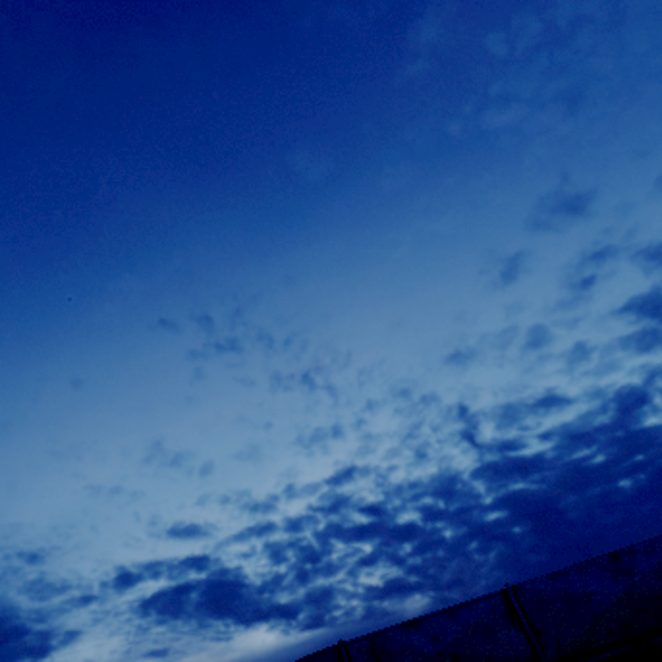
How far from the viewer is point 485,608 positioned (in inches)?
141

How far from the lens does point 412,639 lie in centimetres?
358

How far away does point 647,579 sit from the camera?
138 inches

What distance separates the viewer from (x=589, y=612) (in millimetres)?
3475

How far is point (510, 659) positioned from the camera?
11.3 feet

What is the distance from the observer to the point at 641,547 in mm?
3591

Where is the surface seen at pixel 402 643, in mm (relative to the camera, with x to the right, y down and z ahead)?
(357, 1800, 3581)

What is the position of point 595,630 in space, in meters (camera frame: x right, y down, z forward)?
(1.30, 1.56, 3.43)

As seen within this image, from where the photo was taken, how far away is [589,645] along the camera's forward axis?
3398 millimetres

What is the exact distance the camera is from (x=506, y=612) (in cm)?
355

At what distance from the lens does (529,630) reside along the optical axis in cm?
347
